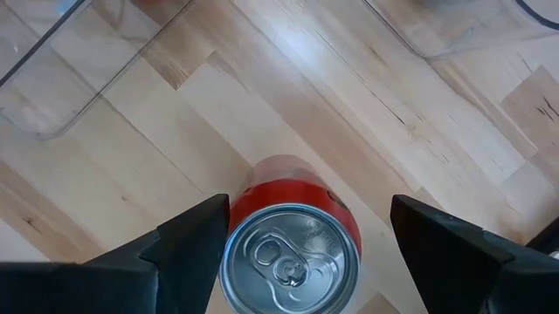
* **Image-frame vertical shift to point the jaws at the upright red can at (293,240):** down
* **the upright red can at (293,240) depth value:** 107mm
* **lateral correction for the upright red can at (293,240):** 7mm to the left
